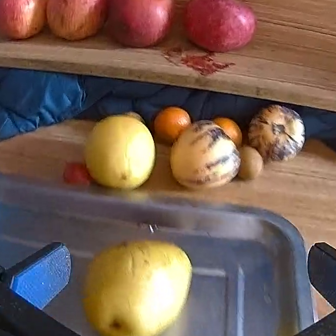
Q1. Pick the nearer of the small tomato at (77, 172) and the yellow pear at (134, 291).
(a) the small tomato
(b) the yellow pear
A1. b

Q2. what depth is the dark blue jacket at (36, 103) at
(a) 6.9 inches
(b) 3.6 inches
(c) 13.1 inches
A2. c

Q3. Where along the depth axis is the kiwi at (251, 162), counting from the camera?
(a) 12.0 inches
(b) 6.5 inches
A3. a

